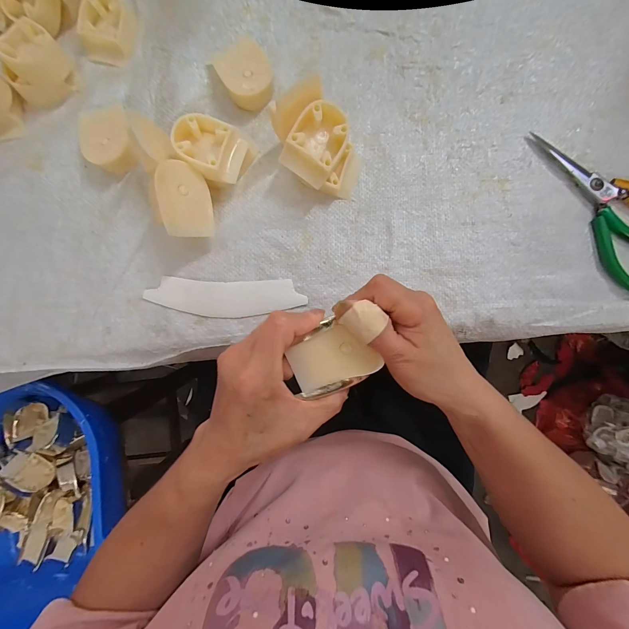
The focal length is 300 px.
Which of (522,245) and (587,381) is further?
(587,381)

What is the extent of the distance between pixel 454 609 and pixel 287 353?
0.169 meters

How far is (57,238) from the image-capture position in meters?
0.306

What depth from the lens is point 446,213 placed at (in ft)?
0.956

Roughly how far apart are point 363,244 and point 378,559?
24.8 cm

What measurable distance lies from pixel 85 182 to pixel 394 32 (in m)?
0.352

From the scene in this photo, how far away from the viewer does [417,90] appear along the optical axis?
11.75 inches

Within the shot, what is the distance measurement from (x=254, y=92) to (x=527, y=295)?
1.082 feet

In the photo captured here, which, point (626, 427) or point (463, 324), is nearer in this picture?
point (463, 324)

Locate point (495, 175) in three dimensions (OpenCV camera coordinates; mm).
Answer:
(178, -136, 291)

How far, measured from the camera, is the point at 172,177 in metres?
0.254

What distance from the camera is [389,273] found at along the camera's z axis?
290 millimetres

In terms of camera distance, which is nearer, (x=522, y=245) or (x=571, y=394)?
(x=522, y=245)

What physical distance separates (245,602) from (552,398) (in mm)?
1118

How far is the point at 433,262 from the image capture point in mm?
289

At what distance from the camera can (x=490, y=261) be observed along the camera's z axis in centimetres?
28.5

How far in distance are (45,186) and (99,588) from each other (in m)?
0.358

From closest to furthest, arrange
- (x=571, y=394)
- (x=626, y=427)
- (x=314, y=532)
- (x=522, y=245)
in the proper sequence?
(x=314, y=532)
(x=522, y=245)
(x=626, y=427)
(x=571, y=394)

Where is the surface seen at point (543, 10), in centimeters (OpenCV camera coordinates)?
(23.0, -30.6, 29.9)

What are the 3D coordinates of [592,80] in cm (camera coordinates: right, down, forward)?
(27.4, -23.2, 29.4)

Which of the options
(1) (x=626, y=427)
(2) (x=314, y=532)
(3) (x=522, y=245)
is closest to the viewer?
(2) (x=314, y=532)

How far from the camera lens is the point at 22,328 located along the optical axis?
30.1cm

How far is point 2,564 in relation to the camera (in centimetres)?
53.5
